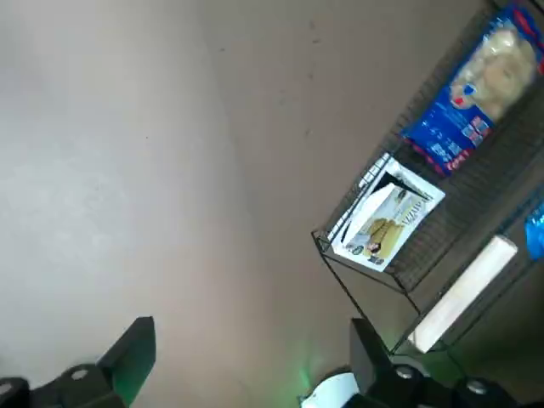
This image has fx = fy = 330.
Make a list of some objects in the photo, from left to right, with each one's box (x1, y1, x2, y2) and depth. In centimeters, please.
1. black wire rack: [312, 3, 544, 353]; 51.2 cm
2. blue snack bag: [402, 4, 544, 174]; 40.4 cm

